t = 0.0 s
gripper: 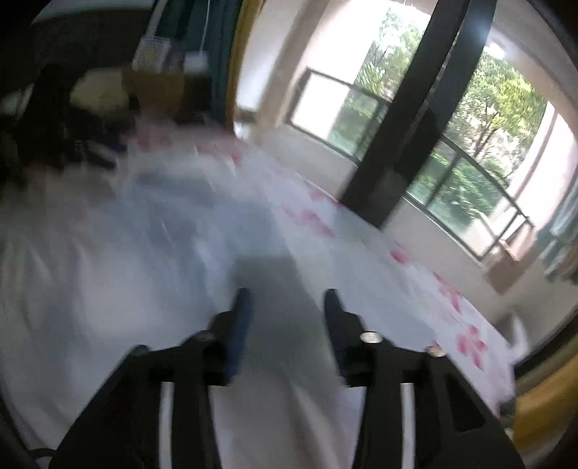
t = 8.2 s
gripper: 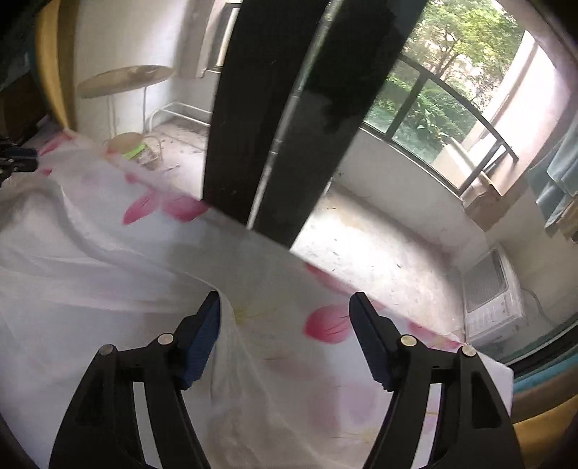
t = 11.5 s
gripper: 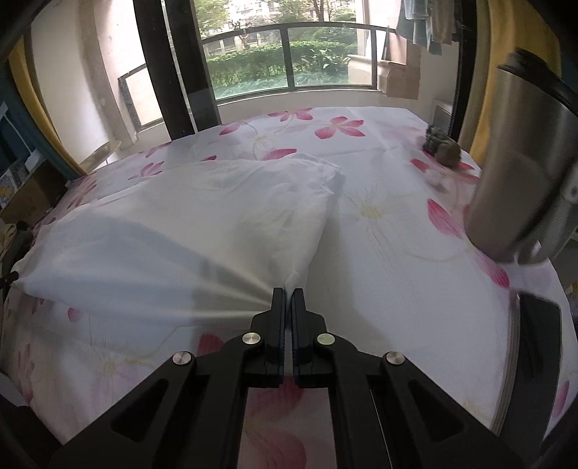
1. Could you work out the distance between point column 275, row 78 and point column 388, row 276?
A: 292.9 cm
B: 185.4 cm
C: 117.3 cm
B
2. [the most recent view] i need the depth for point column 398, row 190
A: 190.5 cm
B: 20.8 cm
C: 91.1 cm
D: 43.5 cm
B
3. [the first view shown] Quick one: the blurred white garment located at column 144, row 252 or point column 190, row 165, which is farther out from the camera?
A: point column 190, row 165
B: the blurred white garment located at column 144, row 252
A
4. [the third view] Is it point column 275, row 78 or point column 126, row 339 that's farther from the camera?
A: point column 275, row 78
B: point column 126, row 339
A
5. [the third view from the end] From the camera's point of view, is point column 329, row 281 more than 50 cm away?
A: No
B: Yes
A
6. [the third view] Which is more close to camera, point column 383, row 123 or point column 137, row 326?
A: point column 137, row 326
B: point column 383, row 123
A
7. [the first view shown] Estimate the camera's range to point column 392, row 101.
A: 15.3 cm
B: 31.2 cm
B
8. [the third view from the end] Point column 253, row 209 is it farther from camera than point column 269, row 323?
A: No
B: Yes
B
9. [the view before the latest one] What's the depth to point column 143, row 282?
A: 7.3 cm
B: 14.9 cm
B
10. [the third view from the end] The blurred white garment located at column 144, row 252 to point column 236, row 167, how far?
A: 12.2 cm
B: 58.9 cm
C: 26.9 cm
C
